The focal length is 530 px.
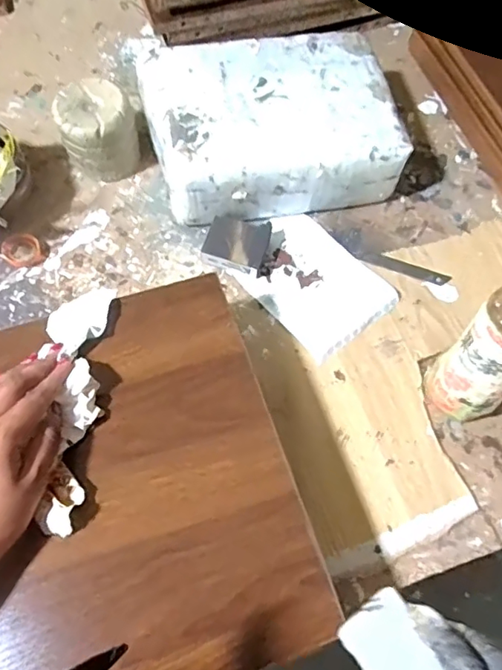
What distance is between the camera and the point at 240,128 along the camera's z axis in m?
0.584

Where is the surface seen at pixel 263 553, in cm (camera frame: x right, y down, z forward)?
(1.0, 16.3, 39.9)

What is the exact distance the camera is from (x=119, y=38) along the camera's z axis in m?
0.721

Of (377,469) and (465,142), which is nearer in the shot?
(377,469)

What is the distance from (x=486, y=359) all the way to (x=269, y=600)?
257 millimetres

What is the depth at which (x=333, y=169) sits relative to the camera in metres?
0.594

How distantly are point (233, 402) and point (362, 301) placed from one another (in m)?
0.223

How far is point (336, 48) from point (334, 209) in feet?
0.622

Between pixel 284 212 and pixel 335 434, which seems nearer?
pixel 335 434

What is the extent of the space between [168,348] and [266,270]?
0.194 metres

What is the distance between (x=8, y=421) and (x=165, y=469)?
4.88 inches

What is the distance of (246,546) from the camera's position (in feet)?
1.317

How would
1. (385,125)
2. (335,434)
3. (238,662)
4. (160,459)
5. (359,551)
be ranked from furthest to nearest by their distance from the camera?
(385,125) > (335,434) > (359,551) > (160,459) > (238,662)

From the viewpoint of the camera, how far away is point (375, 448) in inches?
20.93

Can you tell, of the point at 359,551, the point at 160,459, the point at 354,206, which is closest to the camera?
the point at 160,459

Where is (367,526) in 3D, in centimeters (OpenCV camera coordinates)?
(10.8, 17.7, 49.5)

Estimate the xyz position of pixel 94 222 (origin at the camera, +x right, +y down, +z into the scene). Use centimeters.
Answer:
(-19.1, -13.8, 65.4)

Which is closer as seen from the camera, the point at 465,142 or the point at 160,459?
the point at 160,459

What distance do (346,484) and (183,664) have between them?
0.218 metres

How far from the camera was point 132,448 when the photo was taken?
1.432ft

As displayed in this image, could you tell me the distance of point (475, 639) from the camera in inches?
13.48

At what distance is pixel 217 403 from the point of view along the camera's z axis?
18.01 inches

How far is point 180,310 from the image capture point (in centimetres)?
49.6
